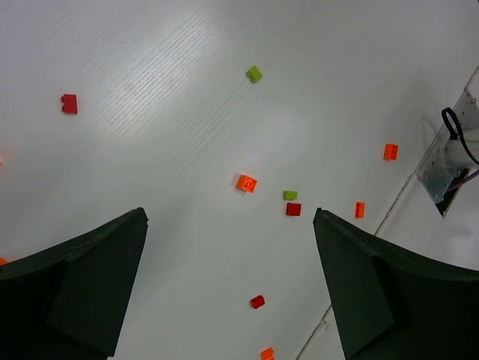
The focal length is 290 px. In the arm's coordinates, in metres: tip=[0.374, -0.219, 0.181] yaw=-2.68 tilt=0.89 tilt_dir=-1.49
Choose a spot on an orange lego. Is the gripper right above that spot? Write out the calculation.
Orange lego: at (247, 184)
Where the gripper would land: (165, 189)
Error right in the image ≈ 0.090 m
Error up in the image ≈ 0.002 m
Image right, in the arm's axes = (cos(yaw), sin(yaw)) = (cos(-2.68), sin(-2.68)) = (-0.895, -0.445)
Image up, in the arm's axes = (-sin(yaw), cos(yaw)) = (0.445, -0.895)
Move = error right × image right + error up × image up = 0.090 × (-0.895, -0.445) + 0.002 × (0.445, -0.895) = (-0.080, -0.042) m
Target = tip + move = (0.374, -0.219) + (-0.080, -0.042) = (0.294, -0.261) m
Distance to move = √((-0.080)² + (-0.042)²) = 0.090 m
Lined up (within 0.02 m)? 0.090 ≥ 0.02, so no
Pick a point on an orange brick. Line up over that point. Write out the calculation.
Orange brick: at (360, 205)
Where the gripper would land: (165, 189)
Error right in the image ≈ 0.286 m
Error up in the image ≈ -0.040 m
Image right, in the arm's axes = (cos(yaw), sin(yaw)) = (cos(-2.68), sin(-2.68)) = (-0.895, -0.445)
Image up, in the arm's axes = (-sin(yaw), cos(yaw)) = (0.445, -0.895)
Move = error right × image right + error up × image up = 0.286 × (-0.895, -0.445) + (-0.040) × (0.445, -0.895) = (-0.274, -0.091) m
Target = tip + move = (0.374, -0.219) + (-0.274, -0.091) = (0.100, -0.310) m
Distance to move = √((-0.274)² + (-0.091)²) = 0.289 m
Lined up before moving (within 0.02 m)? 0.289 ≥ 0.02, so no
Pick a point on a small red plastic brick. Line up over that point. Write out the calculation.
Small red plastic brick: at (70, 108)
Where the gripper would land: (165, 189)
Error right in the image ≈ -0.082 m
Error up in the image ≈ 0.075 m
Image right, in the arm's axes = (cos(yaw), sin(yaw)) = (cos(-2.68), sin(-2.68)) = (-0.895, -0.445)
Image up, in the arm's axes = (-sin(yaw), cos(yaw)) = (0.445, -0.895)
Move = error right × image right + error up × image up = -0.082 × (-0.895, -0.445) + 0.075 × (0.445, -0.895) = (0.107, -0.031) m
Target = tip + move = (0.374, -0.219) + (0.107, -0.031) = (0.481, -0.250) m
Distance to move = √(0.107² + (-0.031)²) = 0.111 m
Lined up before moving (within 0.02 m)? 0.111 ≥ 0.02, so no
